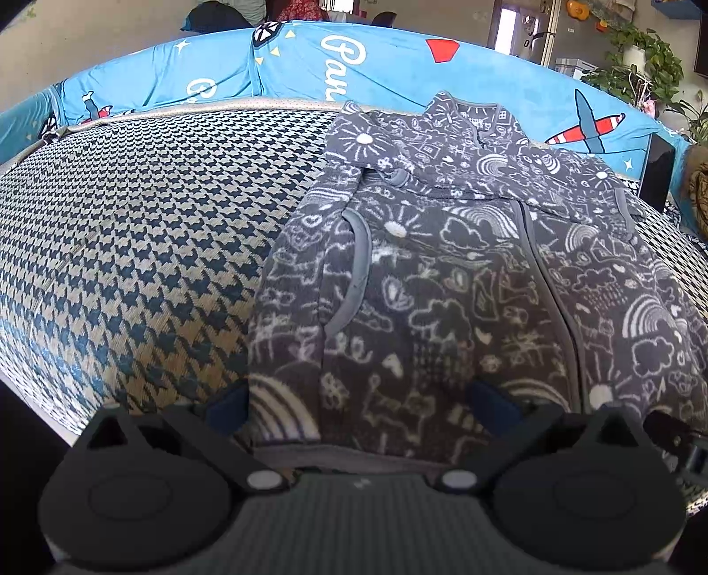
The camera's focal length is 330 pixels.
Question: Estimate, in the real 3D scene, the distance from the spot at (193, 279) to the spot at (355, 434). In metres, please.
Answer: 0.147 metres

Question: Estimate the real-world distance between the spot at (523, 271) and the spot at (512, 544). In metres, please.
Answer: 0.207 metres

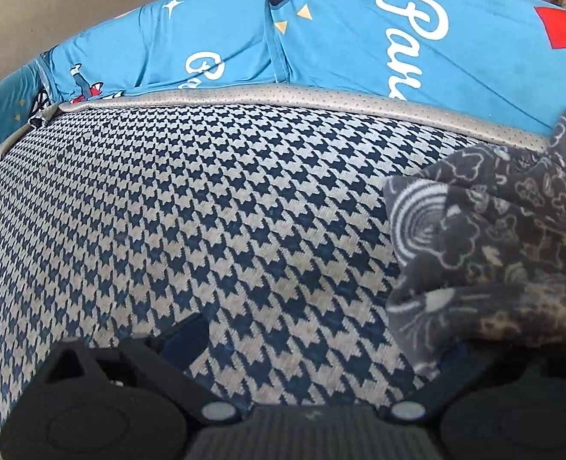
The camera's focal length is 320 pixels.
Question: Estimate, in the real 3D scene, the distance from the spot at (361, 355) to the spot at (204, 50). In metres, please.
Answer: 0.445 metres

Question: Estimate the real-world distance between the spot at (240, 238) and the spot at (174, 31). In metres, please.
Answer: 0.393 metres

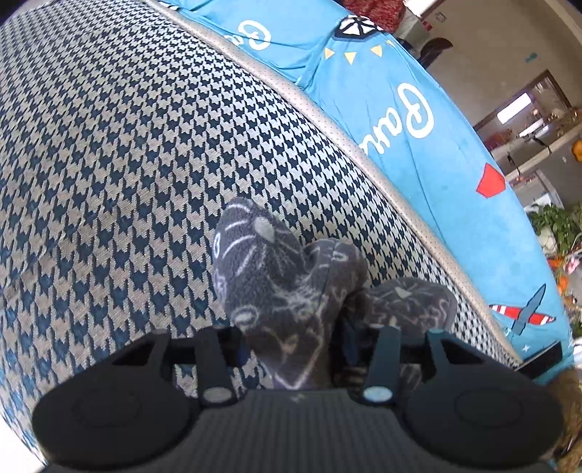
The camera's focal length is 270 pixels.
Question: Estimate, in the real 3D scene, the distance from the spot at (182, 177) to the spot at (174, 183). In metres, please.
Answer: 0.011 metres

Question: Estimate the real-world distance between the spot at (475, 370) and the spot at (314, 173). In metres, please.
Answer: 0.302 metres

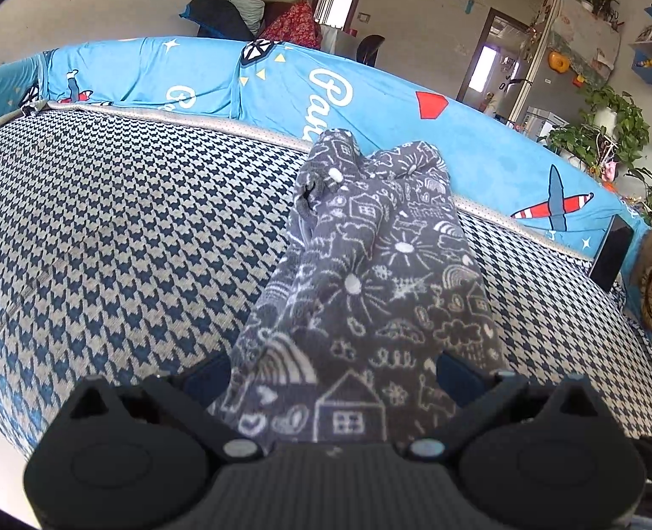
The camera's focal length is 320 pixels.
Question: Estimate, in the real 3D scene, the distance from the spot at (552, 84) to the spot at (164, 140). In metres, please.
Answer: 2.388 metres

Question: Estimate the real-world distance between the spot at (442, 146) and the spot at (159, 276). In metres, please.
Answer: 0.471 metres

